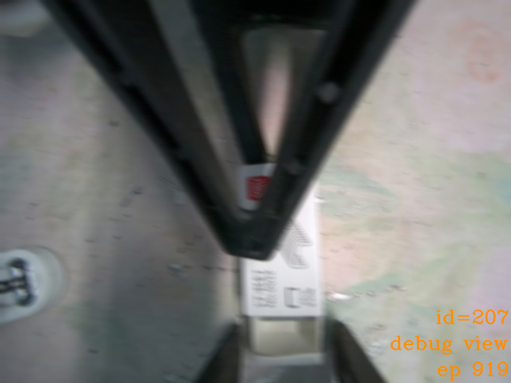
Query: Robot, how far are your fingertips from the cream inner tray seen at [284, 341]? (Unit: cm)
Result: 1.4 centimeters
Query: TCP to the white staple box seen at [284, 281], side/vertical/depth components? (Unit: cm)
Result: left 0.0 centimeters, up 2.9 centimeters, back 0.2 centimeters
